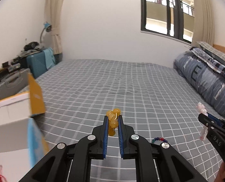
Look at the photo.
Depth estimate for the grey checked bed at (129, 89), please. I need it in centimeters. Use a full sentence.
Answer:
The grey checked bed at (129, 89) lies at roughly 62.2 cm from the camera.
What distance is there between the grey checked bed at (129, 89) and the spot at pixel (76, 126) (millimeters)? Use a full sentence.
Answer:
Taking depth into account, the grey checked bed at (129, 89) and the spot at pixel (76, 126) are 405 mm apart.
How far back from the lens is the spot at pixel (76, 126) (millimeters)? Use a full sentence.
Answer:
The spot at pixel (76, 126) sits 323 mm from the camera.
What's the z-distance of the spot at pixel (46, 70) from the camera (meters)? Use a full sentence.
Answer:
The spot at pixel (46, 70) is at a depth of 0.901 m.
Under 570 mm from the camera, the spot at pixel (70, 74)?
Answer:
no
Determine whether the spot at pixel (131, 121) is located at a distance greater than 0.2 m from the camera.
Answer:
yes
